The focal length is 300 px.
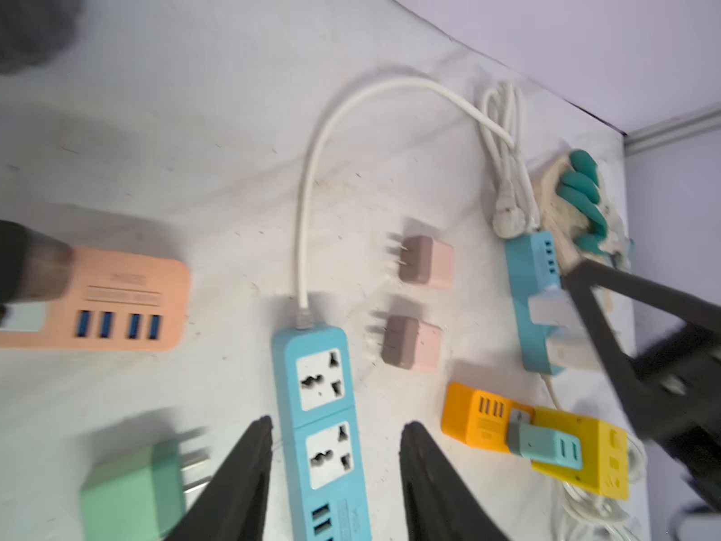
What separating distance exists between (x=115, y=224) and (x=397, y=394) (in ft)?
0.833

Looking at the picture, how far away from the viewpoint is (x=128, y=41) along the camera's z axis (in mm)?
186

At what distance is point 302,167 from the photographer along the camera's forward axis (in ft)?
0.813

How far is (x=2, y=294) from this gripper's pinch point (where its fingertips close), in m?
0.126

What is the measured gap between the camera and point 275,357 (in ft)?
0.721

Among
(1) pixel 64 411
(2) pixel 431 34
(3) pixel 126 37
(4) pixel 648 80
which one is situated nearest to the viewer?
(1) pixel 64 411

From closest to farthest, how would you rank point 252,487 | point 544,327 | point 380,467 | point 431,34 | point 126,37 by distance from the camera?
point 252,487 < point 126,37 < point 380,467 < point 431,34 < point 544,327

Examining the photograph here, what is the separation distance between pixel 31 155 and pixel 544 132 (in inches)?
21.86

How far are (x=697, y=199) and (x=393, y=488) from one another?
26.90 inches

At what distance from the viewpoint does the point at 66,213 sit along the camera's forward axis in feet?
0.541

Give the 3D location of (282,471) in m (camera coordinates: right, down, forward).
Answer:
(-0.059, 0.141, 0.226)

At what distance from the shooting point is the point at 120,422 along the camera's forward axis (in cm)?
17.4

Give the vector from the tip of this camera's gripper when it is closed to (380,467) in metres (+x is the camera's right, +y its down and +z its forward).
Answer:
(0.023, 0.113, 0.176)

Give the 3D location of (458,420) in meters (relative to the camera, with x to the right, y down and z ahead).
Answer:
(0.093, 0.134, 0.300)

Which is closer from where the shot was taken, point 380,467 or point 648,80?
point 380,467

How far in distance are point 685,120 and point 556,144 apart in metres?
0.281

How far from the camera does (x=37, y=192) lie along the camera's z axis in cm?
15.9

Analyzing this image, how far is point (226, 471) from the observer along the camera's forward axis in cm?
7.0

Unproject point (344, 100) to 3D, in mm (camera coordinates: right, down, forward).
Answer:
(-16, -145, 273)

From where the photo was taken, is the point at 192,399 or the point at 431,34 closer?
the point at 192,399

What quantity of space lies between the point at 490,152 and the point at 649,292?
25.6cm

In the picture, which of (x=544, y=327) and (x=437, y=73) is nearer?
(x=437, y=73)

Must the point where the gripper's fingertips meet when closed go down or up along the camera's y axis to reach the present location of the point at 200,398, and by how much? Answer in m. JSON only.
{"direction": "down", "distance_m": 0.031}

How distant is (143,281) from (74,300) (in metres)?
0.031

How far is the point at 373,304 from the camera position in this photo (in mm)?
279

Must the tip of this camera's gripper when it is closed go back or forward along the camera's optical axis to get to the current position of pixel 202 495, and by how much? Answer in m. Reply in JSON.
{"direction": "back", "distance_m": 0.033}

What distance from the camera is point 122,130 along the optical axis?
18.2cm
